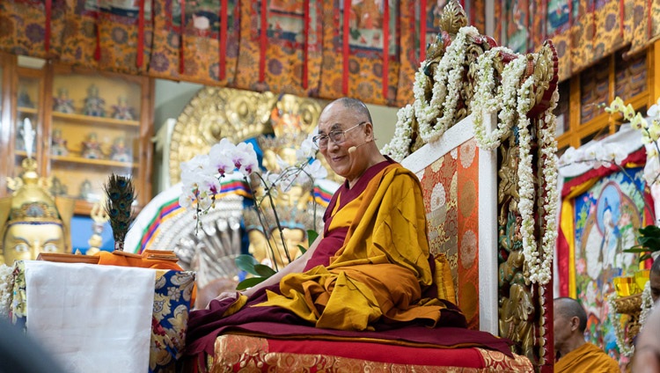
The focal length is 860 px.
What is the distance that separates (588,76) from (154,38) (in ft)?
11.4

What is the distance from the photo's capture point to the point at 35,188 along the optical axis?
718cm

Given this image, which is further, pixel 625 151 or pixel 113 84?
pixel 113 84

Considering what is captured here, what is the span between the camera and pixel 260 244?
7977 millimetres

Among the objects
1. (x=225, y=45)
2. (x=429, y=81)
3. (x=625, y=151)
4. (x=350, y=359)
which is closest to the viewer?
(x=350, y=359)

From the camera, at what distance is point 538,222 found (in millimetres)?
2855

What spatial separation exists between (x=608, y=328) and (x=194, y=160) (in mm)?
3352

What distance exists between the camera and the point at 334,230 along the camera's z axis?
3031mm

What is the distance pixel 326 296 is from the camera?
2.57 meters

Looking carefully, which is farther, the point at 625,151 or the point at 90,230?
the point at 90,230

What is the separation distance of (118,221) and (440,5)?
569 cm

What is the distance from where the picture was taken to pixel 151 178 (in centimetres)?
791

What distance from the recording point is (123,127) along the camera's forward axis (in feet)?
25.7

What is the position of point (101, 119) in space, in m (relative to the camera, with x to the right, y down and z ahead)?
(-2.06, -0.61, 7.73)

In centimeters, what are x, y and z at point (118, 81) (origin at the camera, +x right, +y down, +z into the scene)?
(-193, -96, 784)

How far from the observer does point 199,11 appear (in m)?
7.34

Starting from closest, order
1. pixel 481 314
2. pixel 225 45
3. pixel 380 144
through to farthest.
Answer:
pixel 481 314 < pixel 225 45 < pixel 380 144

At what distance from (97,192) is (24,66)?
1267mm

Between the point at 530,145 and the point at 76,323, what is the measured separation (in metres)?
1.56

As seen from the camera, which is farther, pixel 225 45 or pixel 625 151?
pixel 225 45

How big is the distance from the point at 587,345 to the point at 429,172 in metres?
1.25

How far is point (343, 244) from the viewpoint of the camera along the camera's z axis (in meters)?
2.90

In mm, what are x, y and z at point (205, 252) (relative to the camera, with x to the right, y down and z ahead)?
(-1130, 595, 7789)
